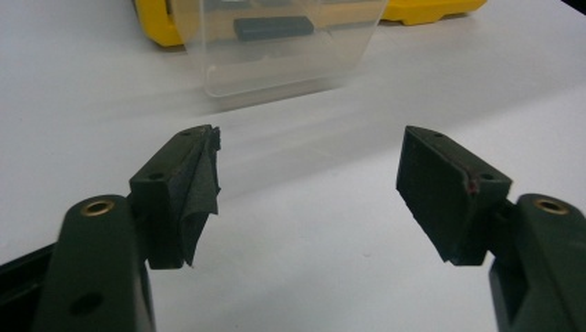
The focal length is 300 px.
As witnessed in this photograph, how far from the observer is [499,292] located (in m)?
0.069

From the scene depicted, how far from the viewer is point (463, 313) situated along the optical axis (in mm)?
160

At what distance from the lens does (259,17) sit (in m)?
0.151

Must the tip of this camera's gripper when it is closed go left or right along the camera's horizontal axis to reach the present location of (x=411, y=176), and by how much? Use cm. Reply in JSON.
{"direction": "right", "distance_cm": 3.6}

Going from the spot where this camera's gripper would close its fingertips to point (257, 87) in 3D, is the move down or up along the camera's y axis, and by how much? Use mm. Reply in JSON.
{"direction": "up", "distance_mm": 45}

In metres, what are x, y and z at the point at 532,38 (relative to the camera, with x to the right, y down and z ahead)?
(0.310, -0.166, 0.385)

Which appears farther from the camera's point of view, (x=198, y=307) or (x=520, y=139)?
(x=520, y=139)

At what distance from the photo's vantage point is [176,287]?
13.9 cm

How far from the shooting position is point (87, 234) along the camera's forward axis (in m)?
0.063

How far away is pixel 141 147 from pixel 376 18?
0.167 m

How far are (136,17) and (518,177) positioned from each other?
33.4 centimetres

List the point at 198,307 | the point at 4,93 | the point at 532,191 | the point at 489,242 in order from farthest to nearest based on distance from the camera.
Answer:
1. the point at 532,191
2. the point at 4,93
3. the point at 198,307
4. the point at 489,242

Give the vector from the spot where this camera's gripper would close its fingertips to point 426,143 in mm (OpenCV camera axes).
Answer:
(38, -3, -12)

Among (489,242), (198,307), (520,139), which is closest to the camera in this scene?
(489,242)

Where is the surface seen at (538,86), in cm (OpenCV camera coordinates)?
(26.1, -8.5, 31.6)

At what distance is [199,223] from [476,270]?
16.7cm

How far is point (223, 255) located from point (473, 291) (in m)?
0.141

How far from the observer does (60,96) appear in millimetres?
188

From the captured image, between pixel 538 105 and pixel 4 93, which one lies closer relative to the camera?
pixel 4 93

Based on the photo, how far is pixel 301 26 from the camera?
0.168m

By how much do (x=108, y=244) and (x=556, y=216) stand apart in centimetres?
9.8

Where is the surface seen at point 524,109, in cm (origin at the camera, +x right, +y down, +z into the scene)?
(22.2, -5.4, 28.6)

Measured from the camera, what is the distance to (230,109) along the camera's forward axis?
210 millimetres

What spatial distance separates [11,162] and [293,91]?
0.579 feet

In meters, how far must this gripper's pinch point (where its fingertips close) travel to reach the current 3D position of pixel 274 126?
0.105

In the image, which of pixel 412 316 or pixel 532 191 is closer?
pixel 412 316

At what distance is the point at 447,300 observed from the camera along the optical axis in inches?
6.38
